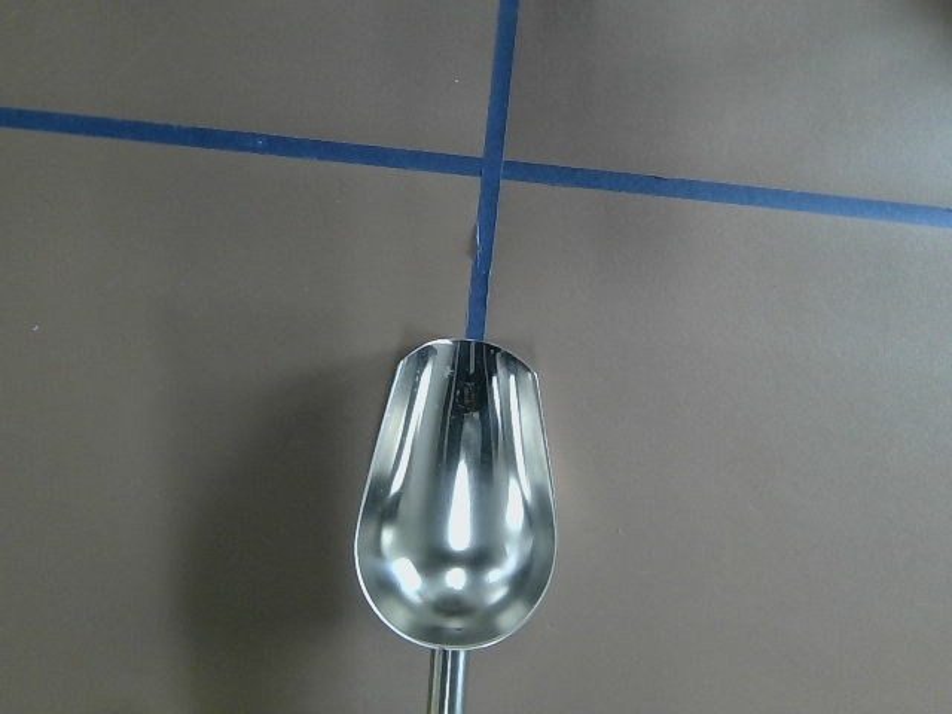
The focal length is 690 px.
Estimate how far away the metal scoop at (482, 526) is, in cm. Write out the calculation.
Actual size ≈ 9.7 cm
Opposite edges: (357, 526), (554, 526)
Size in pixels = 554 - 357 = 197 px
Depth = focal length × actual size / size in pixels = 690 × 9.7 / 197 = 34.0 cm
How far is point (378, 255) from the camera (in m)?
0.36
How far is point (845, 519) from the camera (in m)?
0.38
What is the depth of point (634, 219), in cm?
36.0
